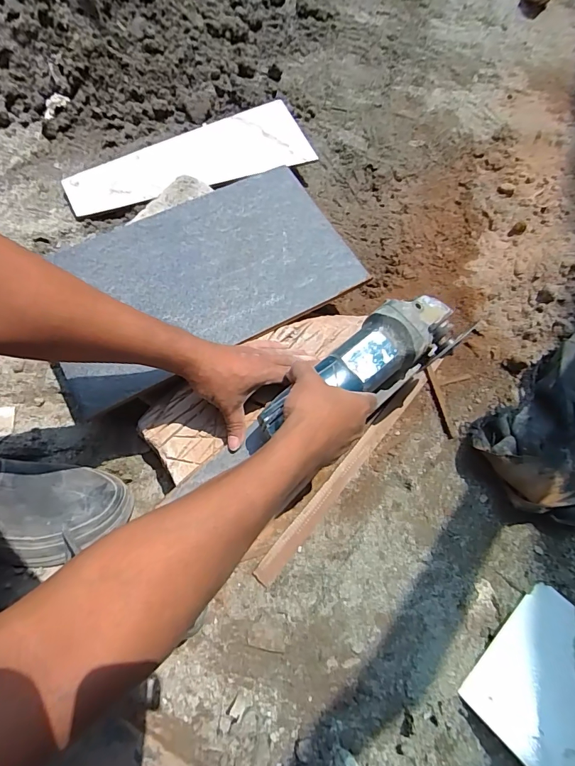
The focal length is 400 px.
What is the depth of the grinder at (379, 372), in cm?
45.2
